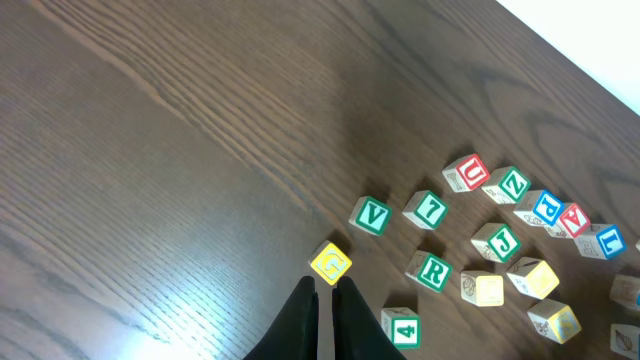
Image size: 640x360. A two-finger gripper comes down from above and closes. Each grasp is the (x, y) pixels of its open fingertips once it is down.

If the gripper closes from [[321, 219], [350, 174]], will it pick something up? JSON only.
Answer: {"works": false, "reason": "misses"}

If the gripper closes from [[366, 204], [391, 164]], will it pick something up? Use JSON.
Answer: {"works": false, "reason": "finger_hits_object"}

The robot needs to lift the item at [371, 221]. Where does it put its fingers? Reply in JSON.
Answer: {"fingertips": [[344, 204], [389, 227]]}

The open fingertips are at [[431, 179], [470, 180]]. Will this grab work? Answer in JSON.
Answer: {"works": false, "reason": "finger_hits_object"}

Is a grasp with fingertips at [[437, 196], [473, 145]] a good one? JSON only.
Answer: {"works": true}

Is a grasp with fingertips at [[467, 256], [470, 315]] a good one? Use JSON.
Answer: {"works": true}

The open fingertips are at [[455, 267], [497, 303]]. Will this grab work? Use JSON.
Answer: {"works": true}

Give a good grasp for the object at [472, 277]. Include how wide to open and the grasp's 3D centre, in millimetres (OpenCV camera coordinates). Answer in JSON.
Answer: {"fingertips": [[456, 309], [501, 273]], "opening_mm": 66, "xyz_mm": [171, 120, 351]}

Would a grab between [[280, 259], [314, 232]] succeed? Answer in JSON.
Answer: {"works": false, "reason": "misses"}

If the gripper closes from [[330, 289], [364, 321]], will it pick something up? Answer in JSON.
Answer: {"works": false, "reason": "misses"}

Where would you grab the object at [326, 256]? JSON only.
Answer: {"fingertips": [[309, 241], [345, 277]]}

